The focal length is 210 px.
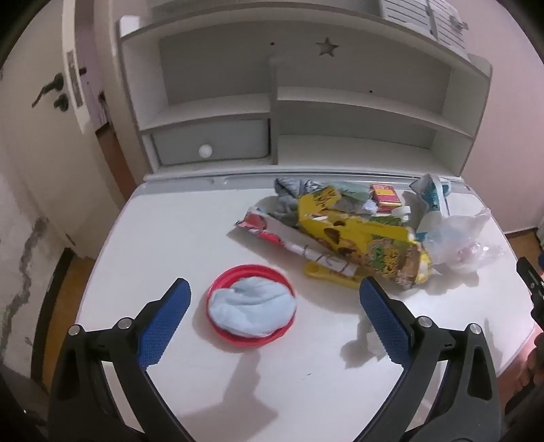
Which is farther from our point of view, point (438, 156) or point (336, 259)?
point (438, 156)

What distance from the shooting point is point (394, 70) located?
376 mm

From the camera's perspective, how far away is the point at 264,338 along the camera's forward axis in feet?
0.61

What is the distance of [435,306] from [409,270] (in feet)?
0.32

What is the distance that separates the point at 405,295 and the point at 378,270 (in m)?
0.06

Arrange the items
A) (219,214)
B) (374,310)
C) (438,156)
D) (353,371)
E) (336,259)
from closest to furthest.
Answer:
(374,310) → (353,371) → (336,259) → (219,214) → (438,156)

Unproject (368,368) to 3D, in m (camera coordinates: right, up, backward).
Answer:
(0.100, -0.150, -0.162)

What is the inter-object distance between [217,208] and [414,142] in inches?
24.69

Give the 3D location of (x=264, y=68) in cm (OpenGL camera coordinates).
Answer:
(-1.8, 39.0, -41.7)

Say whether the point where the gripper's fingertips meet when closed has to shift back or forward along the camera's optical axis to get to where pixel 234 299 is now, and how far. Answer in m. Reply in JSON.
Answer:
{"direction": "forward", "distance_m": 0.057}

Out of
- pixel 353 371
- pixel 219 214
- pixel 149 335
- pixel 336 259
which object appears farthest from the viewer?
pixel 219 214

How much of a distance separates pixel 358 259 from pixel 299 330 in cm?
10.0

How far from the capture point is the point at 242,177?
1.233ft

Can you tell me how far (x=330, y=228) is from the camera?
0.22 meters

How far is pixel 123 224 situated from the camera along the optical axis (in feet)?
1.00

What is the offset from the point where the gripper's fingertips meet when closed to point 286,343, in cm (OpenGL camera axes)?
(1.6, -8.7, -5.9)

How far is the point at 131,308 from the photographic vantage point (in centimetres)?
20.7

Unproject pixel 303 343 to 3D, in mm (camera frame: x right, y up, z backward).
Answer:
(32, -123, -189)

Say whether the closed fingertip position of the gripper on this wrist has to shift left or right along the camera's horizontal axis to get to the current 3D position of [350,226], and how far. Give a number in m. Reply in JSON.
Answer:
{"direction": "right", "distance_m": 0.079}

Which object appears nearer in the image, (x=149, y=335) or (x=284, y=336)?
(x=149, y=335)

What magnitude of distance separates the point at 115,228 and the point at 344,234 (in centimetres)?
36.7

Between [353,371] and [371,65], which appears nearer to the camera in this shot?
[353,371]

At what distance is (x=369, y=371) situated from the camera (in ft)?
0.52

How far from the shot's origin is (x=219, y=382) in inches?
6.29

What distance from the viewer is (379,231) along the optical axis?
0.584ft

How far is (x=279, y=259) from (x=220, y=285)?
3.25 inches

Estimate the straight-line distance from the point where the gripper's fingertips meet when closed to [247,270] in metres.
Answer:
0.10
